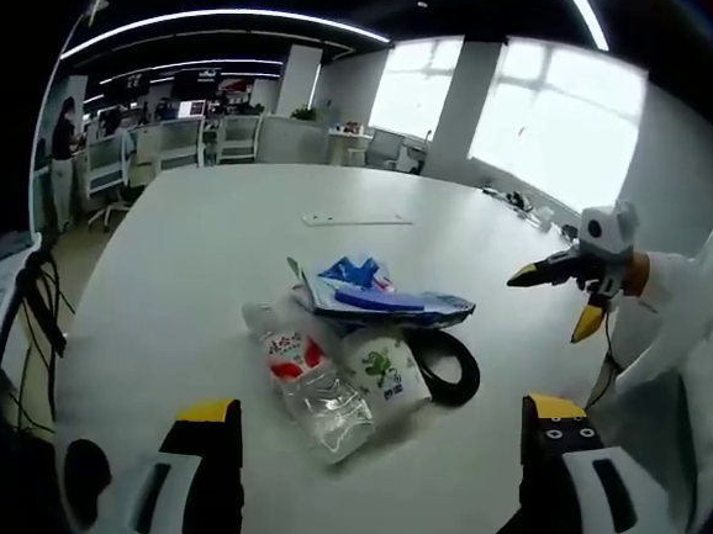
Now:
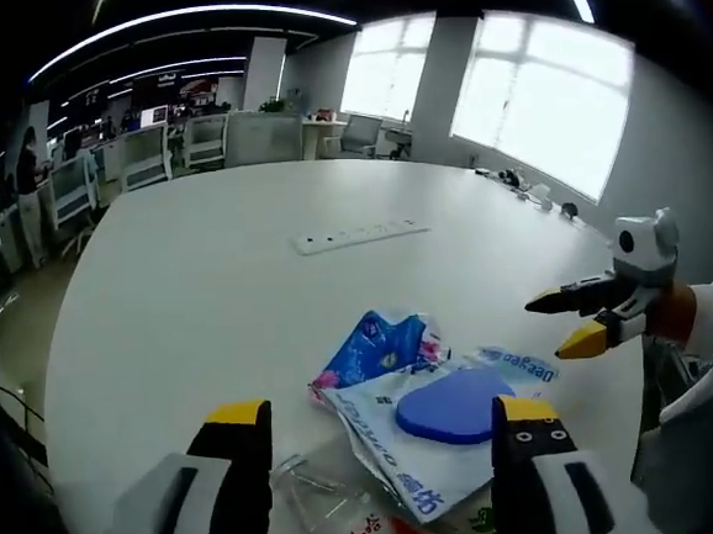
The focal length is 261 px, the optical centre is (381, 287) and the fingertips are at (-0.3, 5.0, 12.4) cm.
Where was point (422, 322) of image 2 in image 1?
[375, 264]
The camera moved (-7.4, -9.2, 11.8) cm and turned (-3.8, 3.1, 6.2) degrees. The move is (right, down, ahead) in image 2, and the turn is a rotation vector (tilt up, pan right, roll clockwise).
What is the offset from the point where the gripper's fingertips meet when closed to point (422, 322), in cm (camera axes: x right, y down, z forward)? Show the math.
In image 1: (375, 264)
Lens distortion: small
Corrected for the turn = (375, 264) rotated by (3.8, -3.1, -6.2) degrees = (357, 248)
Shift in y = 248 - 322 = -74 px
Pixels from centre = 248 - 287 = -39 px
Depth = (focal length · move down - pixels from centre · move ahead) / shift = (261 · (-9.2) - (-39) · 11.8) / (-74) = (-2401.2 - (-460.2)) / (-74) = -1941 / (-74) = 26.2 cm
Right of the camera = (x - centre x) · depth / focal length = (422 - 381) · 26.2 / 261 = 4.1 cm
Down from the camera = (y - centre y) · depth / focal length = (322 - 287) · 26.2 / 261 = 3.5 cm
Offset = (right, down, depth) - fingertips = (4.1, 3.5, 26.2) - (-0.3, 5.0, 12.4) = (4.4, -1.5, 13.8) cm
Between the fingers? no
